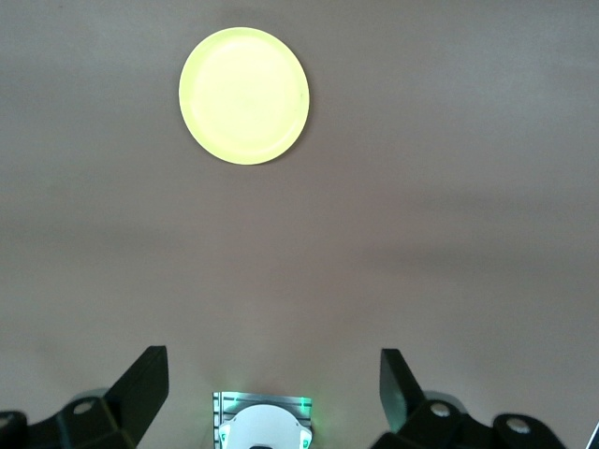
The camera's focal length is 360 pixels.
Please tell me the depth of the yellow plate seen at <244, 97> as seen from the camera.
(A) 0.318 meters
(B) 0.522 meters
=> B
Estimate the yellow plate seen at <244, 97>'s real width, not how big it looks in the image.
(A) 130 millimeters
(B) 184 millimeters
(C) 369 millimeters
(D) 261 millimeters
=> B
